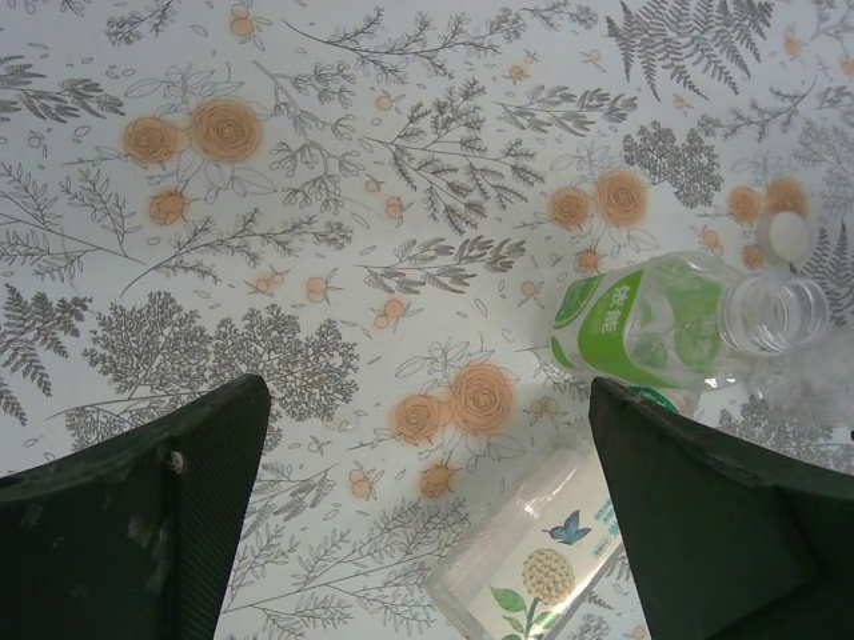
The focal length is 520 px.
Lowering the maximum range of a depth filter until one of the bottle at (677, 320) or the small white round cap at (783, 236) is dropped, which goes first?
The small white round cap.

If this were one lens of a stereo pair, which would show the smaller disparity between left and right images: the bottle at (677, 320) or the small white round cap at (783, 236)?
The small white round cap.

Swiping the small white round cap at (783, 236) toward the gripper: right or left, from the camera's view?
Left.

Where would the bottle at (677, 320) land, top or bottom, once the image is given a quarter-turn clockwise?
Bottom.

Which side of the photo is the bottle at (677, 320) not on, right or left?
Left.

